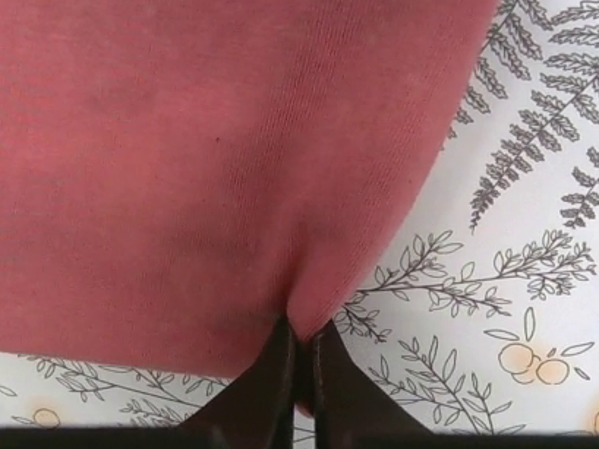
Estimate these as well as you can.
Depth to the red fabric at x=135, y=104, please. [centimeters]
It's 12.6 cm away.
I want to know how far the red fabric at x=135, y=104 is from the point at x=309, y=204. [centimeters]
roughly 4.3 cm
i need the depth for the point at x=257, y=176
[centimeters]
I'd estimate 12.9 cm.
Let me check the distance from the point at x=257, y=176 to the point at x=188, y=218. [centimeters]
They're about 2.0 cm apart.
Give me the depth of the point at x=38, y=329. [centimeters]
Approximately 14.6 cm.
